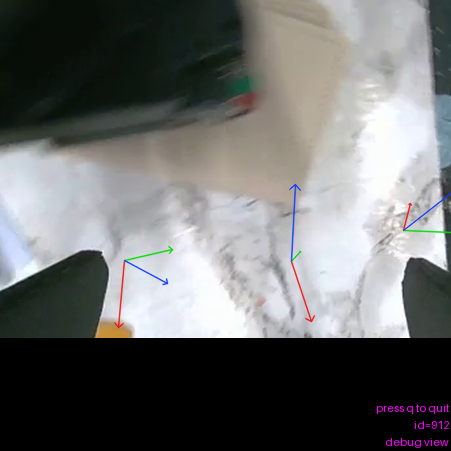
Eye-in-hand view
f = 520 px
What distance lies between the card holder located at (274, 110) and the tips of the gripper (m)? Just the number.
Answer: 0.090
